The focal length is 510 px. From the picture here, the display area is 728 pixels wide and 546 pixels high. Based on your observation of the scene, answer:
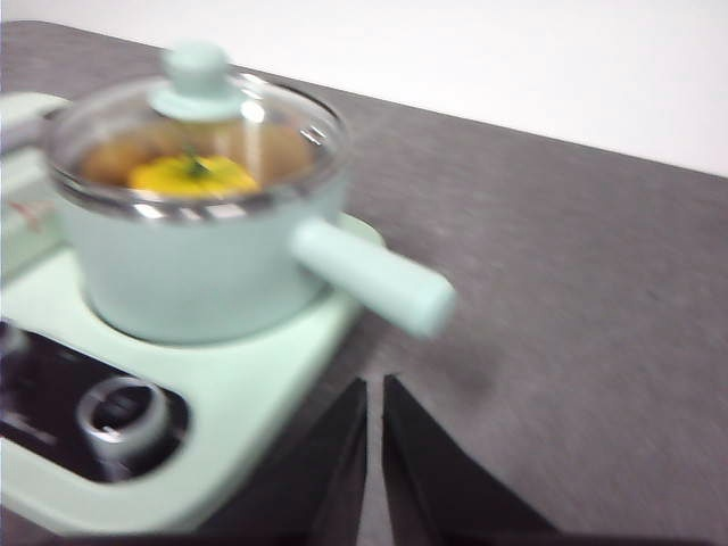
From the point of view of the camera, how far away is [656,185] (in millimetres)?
592

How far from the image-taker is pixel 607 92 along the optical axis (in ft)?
2.074

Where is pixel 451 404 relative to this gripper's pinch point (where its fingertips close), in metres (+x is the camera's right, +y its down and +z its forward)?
(0.049, 0.056, 0.206)

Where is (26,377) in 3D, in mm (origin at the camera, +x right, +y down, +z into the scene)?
(-166, 51, 247)

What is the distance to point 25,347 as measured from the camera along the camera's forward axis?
0.820ft

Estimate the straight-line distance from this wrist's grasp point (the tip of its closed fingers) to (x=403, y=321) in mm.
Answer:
110

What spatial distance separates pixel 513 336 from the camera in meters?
0.382

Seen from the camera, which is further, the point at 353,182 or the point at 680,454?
the point at 353,182

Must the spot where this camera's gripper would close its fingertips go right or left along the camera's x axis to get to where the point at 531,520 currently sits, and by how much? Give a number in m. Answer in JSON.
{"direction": "right", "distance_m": 0.020}

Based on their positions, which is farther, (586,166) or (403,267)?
(586,166)

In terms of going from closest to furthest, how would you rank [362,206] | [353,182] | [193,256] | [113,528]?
[113,528], [193,256], [362,206], [353,182]

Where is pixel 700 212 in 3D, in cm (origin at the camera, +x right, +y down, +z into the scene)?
(35.1, -6.3, 55.4)

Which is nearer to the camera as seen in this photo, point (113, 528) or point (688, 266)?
point (113, 528)

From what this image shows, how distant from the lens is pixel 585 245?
1.593ft

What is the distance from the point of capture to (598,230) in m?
0.508

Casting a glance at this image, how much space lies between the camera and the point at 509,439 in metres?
0.312

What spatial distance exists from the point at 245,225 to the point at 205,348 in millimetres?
80

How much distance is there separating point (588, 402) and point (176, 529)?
258 mm

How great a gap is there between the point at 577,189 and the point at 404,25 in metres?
0.319

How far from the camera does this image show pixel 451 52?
67.8cm

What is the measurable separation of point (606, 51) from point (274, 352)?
557 millimetres

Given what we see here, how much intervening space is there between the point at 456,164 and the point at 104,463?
18.87 inches

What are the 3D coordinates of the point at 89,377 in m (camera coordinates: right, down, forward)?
(-0.139, 0.052, 0.253)

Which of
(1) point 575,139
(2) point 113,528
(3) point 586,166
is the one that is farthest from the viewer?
(1) point 575,139

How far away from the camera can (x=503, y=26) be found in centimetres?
63.7

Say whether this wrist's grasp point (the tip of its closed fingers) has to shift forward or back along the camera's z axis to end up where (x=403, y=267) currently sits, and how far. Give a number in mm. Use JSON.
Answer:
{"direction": "forward", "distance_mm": 114}

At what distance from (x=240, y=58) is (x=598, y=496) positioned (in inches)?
30.14
